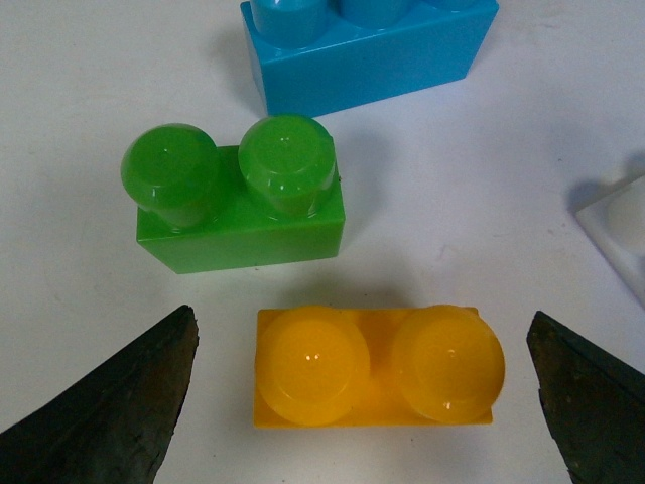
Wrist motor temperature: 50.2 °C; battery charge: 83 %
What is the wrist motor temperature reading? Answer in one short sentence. The wrist motor temperature is 50.2 °C.
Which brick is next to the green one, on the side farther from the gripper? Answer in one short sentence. The blue brick is next to it on that side.
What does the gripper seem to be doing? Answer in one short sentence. It seems to be lining up to pick up the orange-yellow brick between its fingers.
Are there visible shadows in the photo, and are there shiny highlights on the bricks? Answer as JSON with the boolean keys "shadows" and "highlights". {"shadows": true, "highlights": true}
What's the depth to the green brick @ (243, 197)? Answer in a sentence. The camera sees the green brick @ (243, 197) at a depth of 4.7 in.
